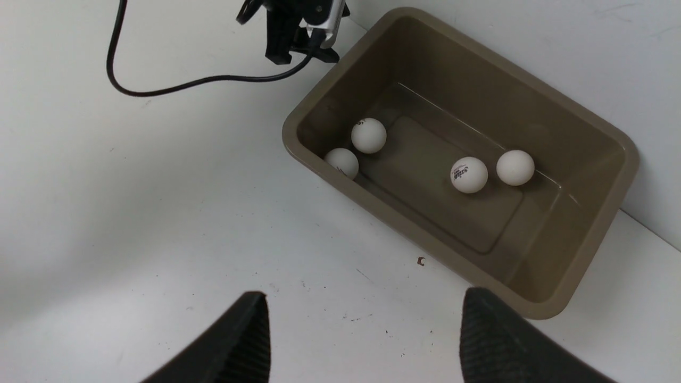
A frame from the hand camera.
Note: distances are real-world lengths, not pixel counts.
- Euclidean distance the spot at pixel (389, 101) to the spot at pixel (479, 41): 125 mm
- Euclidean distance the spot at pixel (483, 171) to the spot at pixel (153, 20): 452 mm
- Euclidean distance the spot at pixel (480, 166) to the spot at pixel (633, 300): 219 mm
